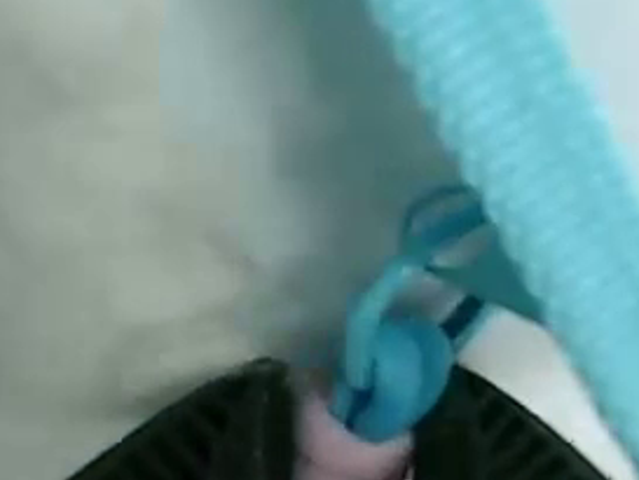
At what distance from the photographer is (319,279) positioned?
0.14 metres

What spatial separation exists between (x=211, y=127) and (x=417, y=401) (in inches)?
1.63

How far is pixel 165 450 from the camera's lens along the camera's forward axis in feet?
0.38

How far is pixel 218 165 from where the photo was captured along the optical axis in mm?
131

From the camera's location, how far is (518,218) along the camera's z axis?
0.11m

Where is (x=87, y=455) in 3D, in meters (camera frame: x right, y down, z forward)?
(-0.033, 0.031, 0.154)

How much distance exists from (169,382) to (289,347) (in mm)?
18

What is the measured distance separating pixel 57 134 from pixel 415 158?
44mm

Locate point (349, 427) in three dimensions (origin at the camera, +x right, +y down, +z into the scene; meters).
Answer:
(0.004, 0.023, 0.127)

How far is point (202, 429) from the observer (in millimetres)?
119

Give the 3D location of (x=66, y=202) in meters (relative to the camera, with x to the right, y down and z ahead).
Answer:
(-0.031, -0.005, 0.133)

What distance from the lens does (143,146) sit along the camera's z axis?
130 mm

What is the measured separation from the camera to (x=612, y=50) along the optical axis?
0.396 ft

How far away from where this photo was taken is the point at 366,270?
0.14 metres

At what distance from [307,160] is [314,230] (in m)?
0.01

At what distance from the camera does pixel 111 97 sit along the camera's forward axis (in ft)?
0.41
